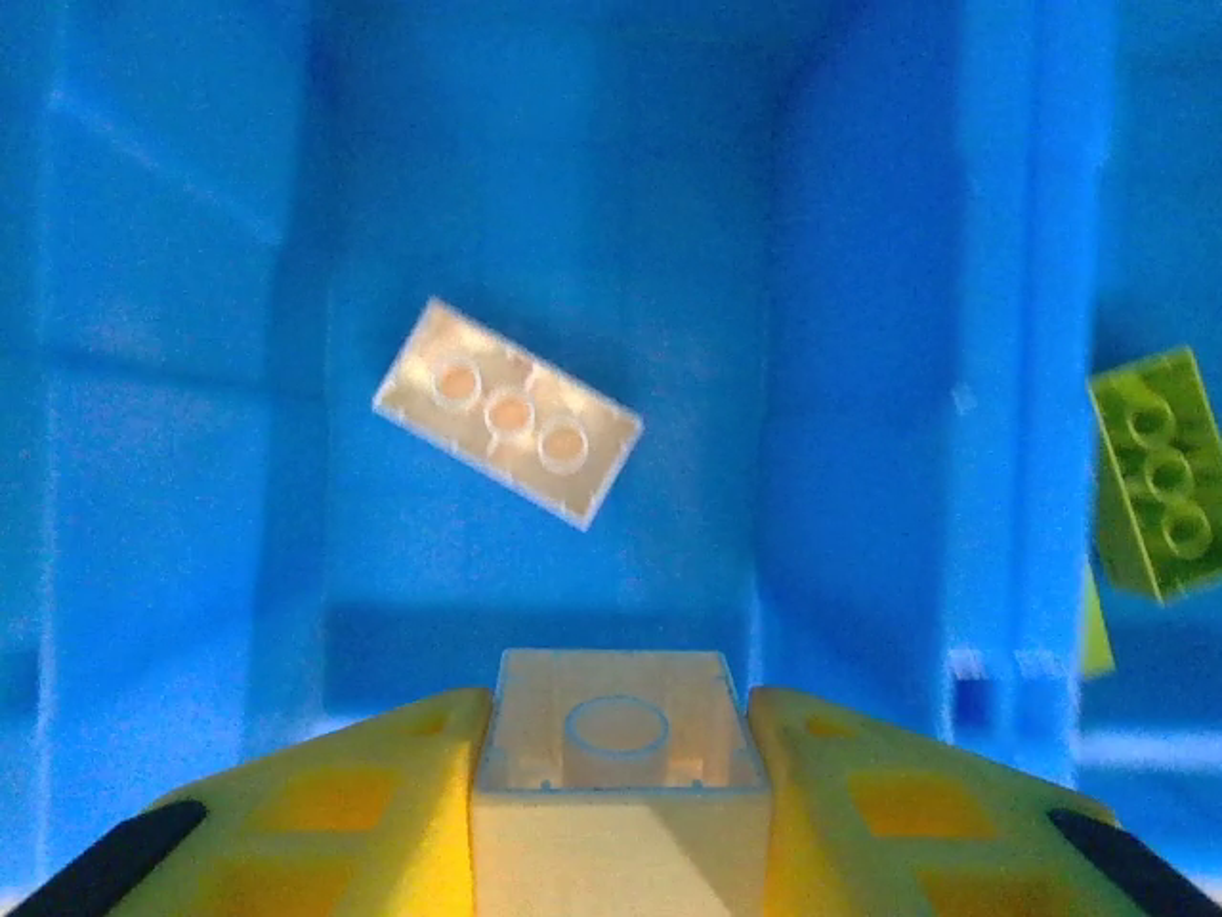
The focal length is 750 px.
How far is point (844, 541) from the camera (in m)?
0.151
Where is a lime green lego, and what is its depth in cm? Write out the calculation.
Position in the image: (1159, 447)
Opposite edges: (1153, 357), (1163, 599)
Apparent size = √((1163 - 1153)² + (599 - 357)²) = 242 px
Physical size ≈ 6.7 cm
Depth = focal length × physical size / apparent size = 750 × 6.7 / 242 = 20.8 cm
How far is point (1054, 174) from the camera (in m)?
0.111
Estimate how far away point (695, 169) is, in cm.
21.6
